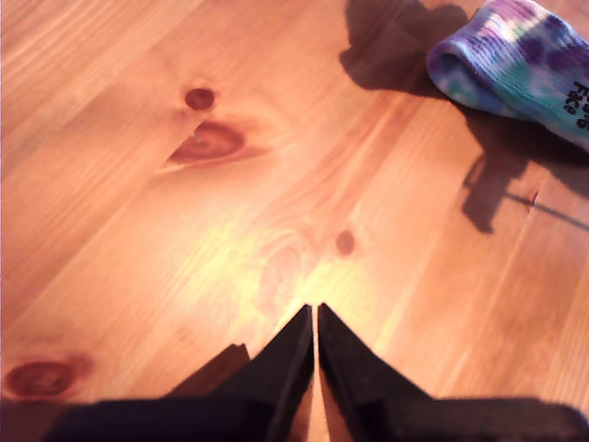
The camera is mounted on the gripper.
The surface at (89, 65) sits 21.5 cm from the camera.
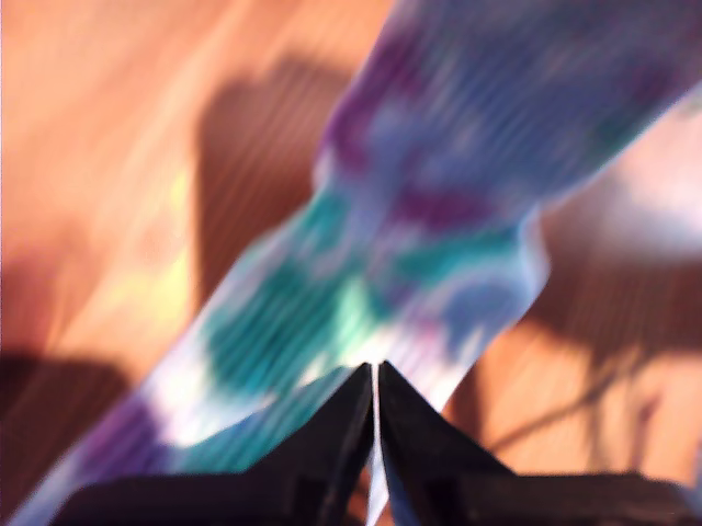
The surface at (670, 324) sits 21.2 cm from the camera.
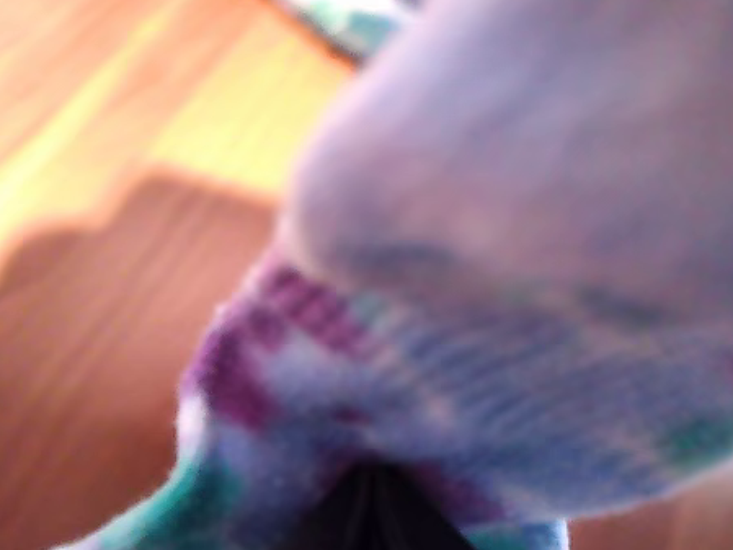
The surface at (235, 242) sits 14.4 cm from the camera.
